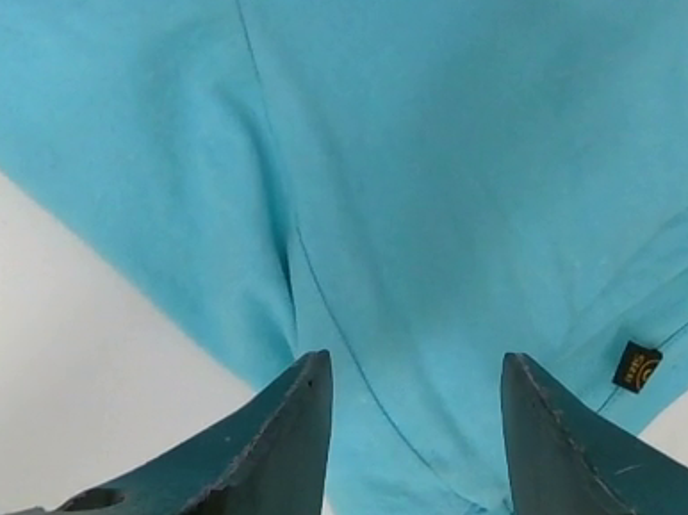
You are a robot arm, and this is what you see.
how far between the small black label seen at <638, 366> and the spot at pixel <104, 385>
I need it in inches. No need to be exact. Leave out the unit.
7

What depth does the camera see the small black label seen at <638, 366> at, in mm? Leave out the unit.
224

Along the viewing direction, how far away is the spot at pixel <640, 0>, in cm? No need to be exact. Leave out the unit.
20

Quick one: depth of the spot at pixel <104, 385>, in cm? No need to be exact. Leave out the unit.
22

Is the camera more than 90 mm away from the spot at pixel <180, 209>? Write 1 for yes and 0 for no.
1

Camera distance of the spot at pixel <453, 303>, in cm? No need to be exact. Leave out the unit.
22

